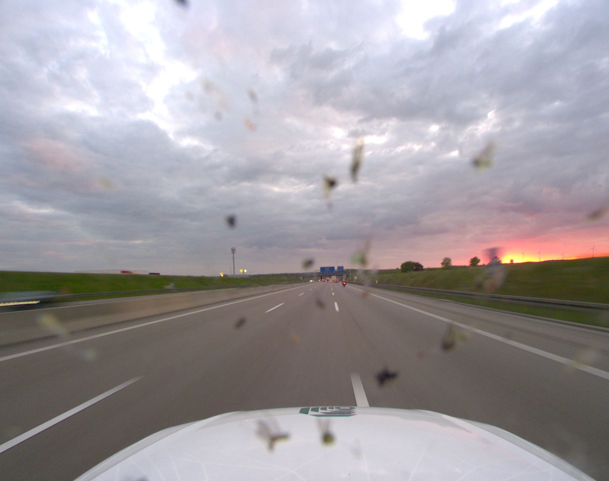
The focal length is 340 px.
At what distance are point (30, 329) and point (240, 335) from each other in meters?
5.58

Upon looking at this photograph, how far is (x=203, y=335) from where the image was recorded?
9.68 metres

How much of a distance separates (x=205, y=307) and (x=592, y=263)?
20098mm

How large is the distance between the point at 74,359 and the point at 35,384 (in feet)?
6.02

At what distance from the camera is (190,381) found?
16.9 feet

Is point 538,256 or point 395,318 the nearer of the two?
point 395,318

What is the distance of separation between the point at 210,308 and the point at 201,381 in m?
14.9

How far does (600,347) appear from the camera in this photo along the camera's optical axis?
21.9 feet

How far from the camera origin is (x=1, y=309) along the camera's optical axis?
371 inches

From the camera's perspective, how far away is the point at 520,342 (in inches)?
295

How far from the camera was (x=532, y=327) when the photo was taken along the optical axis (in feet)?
32.2

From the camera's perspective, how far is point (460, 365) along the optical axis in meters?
5.61

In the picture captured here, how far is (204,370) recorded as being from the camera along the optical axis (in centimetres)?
585

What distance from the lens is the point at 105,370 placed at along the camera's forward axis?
19.4 ft

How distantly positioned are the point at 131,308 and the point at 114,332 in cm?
372

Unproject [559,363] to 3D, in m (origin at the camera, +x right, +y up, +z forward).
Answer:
(4.46, -2.11, 5.54)

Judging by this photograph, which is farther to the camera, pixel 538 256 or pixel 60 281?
pixel 60 281

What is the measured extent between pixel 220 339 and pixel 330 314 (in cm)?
644

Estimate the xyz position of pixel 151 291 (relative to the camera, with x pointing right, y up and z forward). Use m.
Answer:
(-22.09, -7.43, 50.41)

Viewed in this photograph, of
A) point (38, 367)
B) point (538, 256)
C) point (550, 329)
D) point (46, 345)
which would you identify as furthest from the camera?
point (538, 256)

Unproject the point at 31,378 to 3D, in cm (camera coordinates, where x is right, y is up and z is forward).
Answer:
(-438, -220, 554)

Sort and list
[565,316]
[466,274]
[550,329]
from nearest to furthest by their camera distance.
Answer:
[550,329], [565,316], [466,274]

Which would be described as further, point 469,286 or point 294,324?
point 469,286
